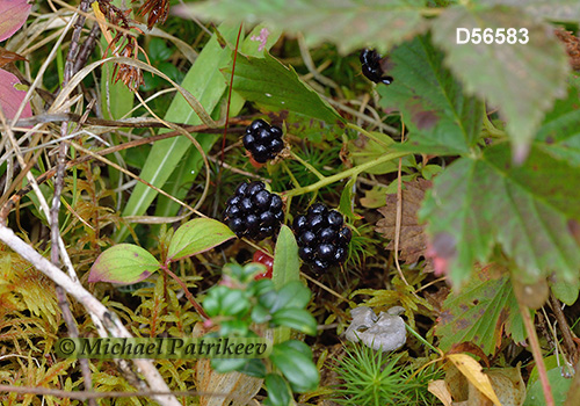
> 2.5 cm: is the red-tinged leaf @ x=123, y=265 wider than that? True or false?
false
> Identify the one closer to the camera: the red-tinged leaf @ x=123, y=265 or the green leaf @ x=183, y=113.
the red-tinged leaf
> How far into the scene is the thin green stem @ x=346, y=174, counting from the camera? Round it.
approx. 24 cm
